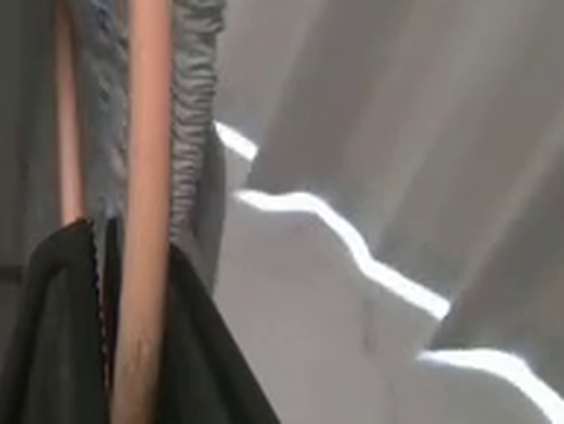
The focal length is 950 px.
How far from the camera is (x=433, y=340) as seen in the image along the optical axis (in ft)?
5.18

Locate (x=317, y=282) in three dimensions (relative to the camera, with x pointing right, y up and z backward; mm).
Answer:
(50, -116, -1616)

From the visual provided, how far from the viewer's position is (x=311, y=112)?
164.7 cm

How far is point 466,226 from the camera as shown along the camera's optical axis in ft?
5.12

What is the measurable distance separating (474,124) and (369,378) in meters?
0.40

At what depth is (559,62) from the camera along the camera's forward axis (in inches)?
54.52

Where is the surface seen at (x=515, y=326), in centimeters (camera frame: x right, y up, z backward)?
(33.5, -17.3, -154.1)

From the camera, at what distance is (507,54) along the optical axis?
1.43 meters

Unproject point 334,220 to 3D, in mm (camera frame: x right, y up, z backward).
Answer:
(81, -16, -1719)

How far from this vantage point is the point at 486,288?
152.7 cm

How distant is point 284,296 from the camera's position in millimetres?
1572

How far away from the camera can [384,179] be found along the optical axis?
1638 mm

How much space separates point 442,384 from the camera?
60.08 inches
